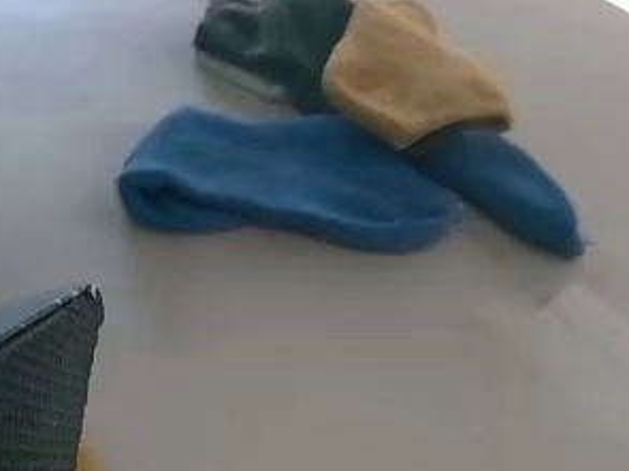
**The surface at (237,90) vs the surface at (248,244): is the first one nearer the camera?**
No

**Seen from the camera, which is farther off, the surface at (269,39) or the surface at (92,139)?**
surface at (269,39)

**Find the distance between the surface at (365,9) and the camera. Give it in cm. Number only.**
43

**how far away is the surface at (293,124) from the camera in this shot
Give it in cm. Number only.**
37

